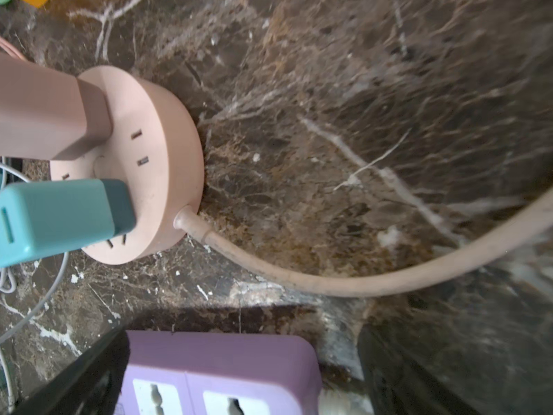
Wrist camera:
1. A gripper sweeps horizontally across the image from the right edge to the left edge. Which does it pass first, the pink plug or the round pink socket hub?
The round pink socket hub
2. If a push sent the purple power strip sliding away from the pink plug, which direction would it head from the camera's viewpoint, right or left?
Right
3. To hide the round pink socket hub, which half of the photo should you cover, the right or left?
Left
